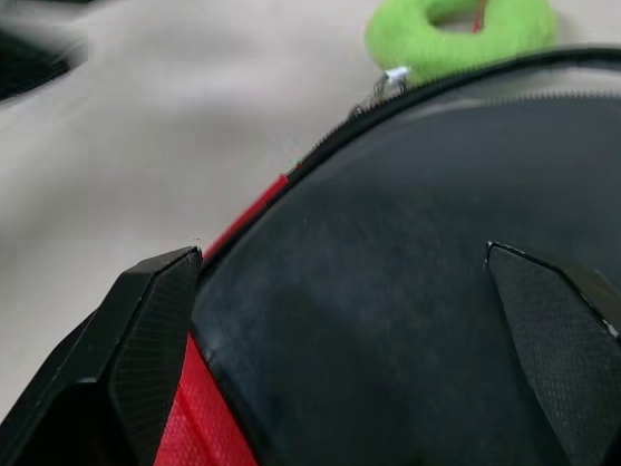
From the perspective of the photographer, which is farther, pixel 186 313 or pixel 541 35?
pixel 541 35

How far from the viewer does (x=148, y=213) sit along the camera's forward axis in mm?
182

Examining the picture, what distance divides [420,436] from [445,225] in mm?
51

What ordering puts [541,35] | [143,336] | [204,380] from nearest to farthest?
[143,336]
[204,380]
[541,35]

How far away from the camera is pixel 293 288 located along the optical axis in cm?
11.5

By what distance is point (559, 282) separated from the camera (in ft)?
0.26

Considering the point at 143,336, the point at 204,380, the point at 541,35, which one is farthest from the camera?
the point at 541,35

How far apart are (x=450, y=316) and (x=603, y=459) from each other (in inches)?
1.64

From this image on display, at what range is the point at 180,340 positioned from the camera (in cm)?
8.7

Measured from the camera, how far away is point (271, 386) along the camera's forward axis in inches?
4.10

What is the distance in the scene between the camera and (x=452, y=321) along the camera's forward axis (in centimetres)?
10.3

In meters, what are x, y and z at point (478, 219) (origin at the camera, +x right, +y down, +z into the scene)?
(0.043, -0.004, 0.114)

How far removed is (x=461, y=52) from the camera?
158mm

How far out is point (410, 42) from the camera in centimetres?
16.6

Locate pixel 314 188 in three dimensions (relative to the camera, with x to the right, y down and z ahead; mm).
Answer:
(1, -12, 125)

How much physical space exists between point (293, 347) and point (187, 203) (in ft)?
0.31

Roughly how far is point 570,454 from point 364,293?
0.05 meters

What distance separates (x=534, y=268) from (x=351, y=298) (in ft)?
0.14

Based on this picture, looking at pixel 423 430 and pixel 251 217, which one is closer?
pixel 423 430

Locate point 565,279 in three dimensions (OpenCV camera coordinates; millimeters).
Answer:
(44, 8, 78)

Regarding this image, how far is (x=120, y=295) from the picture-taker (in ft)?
0.23

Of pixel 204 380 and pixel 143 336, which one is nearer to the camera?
pixel 143 336
